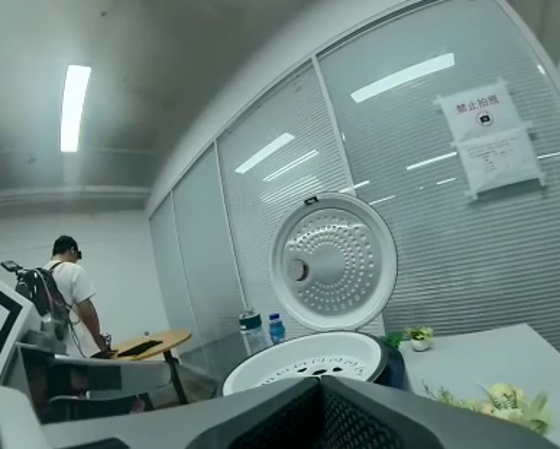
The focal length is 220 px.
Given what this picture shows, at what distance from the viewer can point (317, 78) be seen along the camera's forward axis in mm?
1247

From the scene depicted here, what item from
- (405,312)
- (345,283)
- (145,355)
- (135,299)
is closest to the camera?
(345,283)

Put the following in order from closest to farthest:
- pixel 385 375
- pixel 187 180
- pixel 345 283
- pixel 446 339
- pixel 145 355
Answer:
pixel 385 375, pixel 345 283, pixel 446 339, pixel 145 355, pixel 187 180

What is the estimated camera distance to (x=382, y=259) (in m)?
0.339

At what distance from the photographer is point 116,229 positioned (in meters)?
2.904

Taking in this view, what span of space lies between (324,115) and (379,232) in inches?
42.33

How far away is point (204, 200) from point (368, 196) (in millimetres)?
1524

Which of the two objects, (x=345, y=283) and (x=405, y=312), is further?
(x=405, y=312)

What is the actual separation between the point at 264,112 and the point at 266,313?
144.5 cm

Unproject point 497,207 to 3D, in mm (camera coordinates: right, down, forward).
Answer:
(858, -113, 634)

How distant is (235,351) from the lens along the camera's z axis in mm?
1802

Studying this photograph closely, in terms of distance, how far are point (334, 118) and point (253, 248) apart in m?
0.996

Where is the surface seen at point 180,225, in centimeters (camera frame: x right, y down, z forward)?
(-112.5, -1.6, 243.2)

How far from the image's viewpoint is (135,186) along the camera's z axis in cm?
310.4

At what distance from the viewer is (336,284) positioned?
1.278ft

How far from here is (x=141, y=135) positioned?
2934 mm

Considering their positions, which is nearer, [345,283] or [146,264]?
[345,283]

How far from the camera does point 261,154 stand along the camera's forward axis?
1546 millimetres

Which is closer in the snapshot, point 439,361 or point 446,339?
point 439,361

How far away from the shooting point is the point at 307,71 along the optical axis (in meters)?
1.303

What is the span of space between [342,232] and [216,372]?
2503mm

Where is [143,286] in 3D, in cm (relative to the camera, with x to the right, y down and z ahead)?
(-200.0, 80.8, 289.6)

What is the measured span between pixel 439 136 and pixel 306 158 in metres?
0.717
